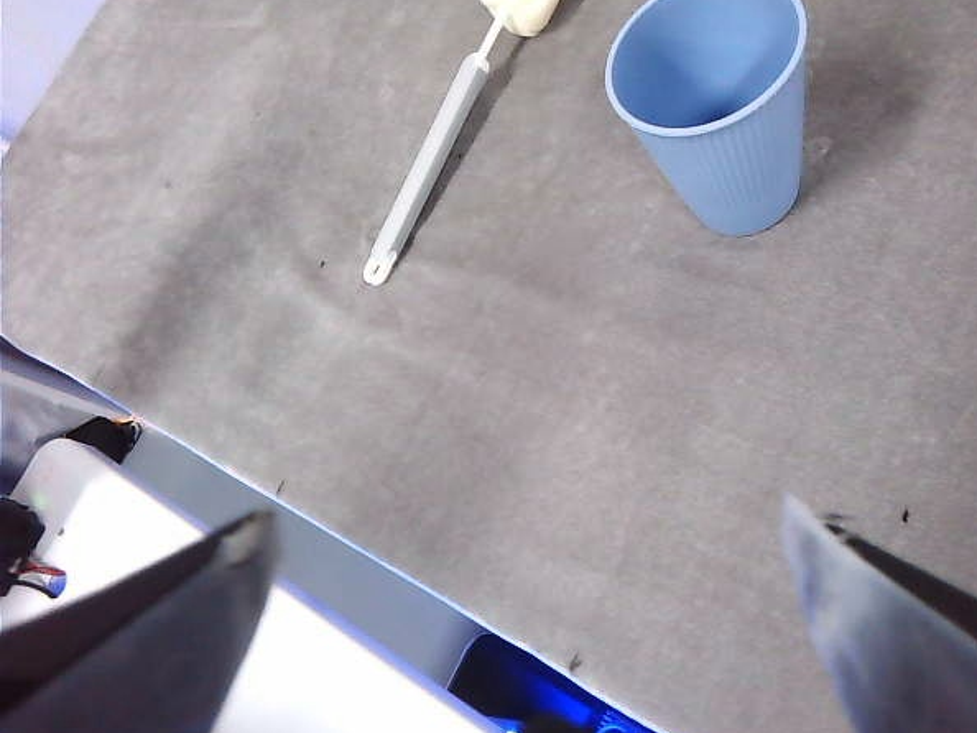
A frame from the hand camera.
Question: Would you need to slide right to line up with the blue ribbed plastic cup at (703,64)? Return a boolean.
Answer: True

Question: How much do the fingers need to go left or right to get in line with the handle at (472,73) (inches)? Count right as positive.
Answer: -1.7

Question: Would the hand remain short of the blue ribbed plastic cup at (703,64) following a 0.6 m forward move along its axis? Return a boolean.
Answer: False

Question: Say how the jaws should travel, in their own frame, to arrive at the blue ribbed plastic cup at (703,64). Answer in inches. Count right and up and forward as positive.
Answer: (3.2, 3.4, 10.9)

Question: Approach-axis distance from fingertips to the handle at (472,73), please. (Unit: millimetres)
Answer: 413

